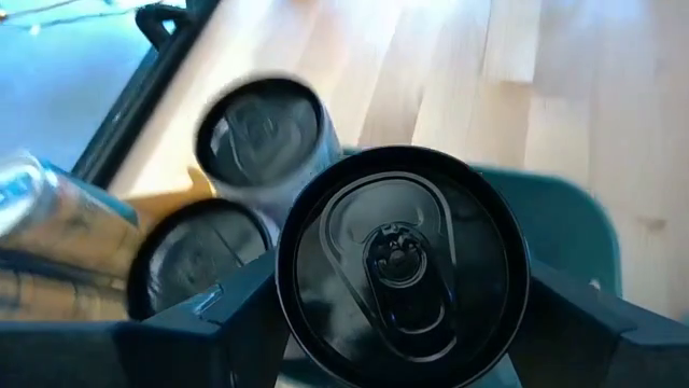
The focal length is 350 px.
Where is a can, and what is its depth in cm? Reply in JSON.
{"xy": [266, 139], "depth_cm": 13.8}
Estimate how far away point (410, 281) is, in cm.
7.5
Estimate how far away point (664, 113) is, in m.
0.278
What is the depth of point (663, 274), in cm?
23.0
